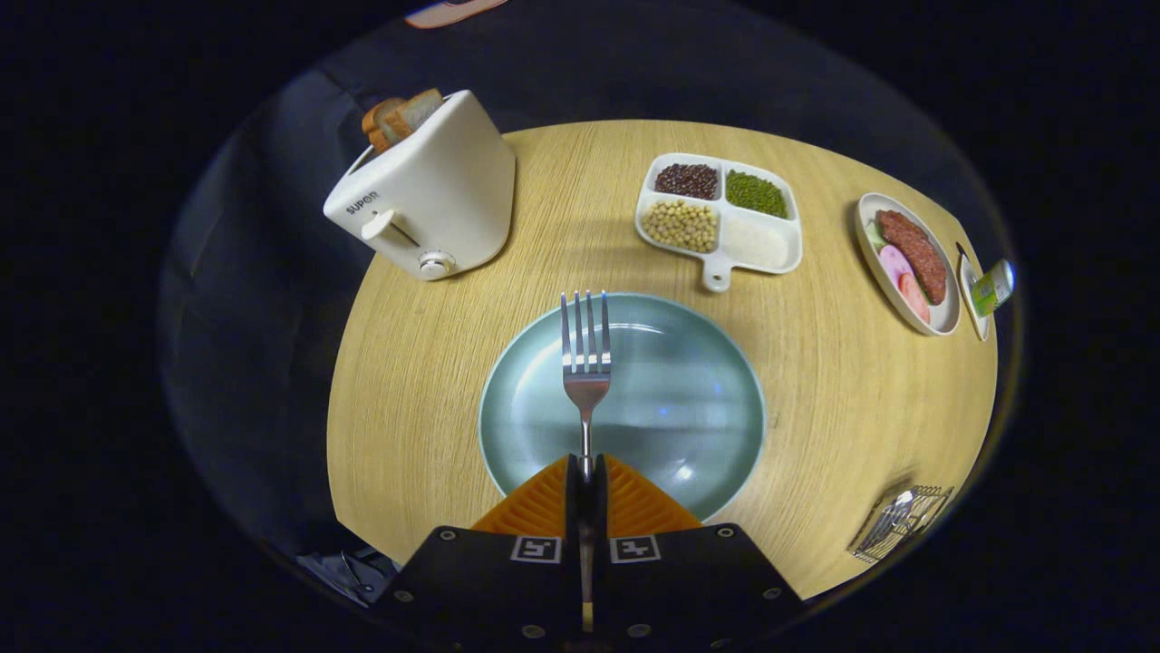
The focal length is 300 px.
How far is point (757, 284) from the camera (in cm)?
22.7
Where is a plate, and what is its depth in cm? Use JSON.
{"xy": [678, 418], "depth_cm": 20.4}
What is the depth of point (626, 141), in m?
0.328
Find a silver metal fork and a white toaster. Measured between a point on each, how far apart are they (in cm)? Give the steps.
Silver metal fork: at (585, 395), depth ≈ 15.0 cm
White toaster: at (420, 198), depth ≈ 17.6 cm
Gap in the image plane ≈ 20.0 cm
Depth gap = 17.6 − 15.0 = 2.6 cm
Straight-line distance = √(gap in the image plane² + depth gap²) = √(20.0² + 2.6²) = 20.2 cm
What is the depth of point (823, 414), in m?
0.181
